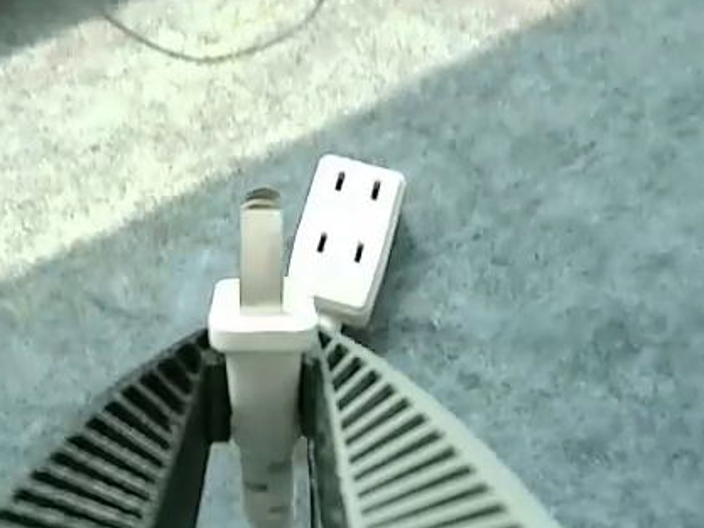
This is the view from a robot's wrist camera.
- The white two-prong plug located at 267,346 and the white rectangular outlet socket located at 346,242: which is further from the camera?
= white rectangular outlet socket
